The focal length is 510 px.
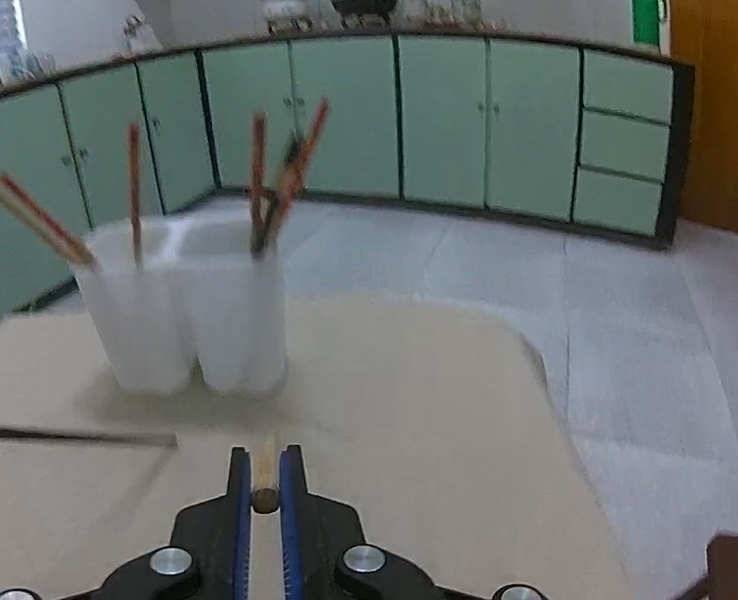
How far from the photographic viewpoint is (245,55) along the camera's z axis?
2066mm

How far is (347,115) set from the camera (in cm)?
208.3

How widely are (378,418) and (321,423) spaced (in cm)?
4.1

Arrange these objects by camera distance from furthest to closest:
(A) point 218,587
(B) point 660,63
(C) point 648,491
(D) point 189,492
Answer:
(B) point 660,63 → (C) point 648,491 → (D) point 189,492 → (A) point 218,587

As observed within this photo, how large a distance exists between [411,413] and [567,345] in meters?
1.09

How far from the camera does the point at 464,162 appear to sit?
2.02 meters

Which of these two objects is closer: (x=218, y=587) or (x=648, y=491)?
(x=218, y=587)

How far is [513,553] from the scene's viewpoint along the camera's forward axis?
25.9cm

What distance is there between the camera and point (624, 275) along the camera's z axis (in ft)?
5.59

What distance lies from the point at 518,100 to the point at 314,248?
0.99m

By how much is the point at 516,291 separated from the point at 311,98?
1.21 m

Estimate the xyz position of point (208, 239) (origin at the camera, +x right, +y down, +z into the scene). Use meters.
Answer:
(-0.118, -0.045, 0.362)

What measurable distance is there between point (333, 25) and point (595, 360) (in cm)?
209.0

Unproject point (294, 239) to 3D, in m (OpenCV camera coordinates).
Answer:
(-0.285, -0.233, 1.949)

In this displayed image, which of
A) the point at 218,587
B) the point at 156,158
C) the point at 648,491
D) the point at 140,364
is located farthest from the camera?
the point at 156,158

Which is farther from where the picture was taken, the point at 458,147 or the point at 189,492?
the point at 458,147

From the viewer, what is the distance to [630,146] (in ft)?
5.71

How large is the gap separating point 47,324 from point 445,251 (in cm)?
151.9

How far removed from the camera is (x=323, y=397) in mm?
378

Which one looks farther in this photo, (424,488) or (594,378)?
(594,378)

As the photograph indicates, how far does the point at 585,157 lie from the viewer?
1.84m

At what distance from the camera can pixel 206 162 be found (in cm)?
234.7

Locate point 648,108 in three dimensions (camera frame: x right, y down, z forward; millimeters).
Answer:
(1106, -724, 1643)
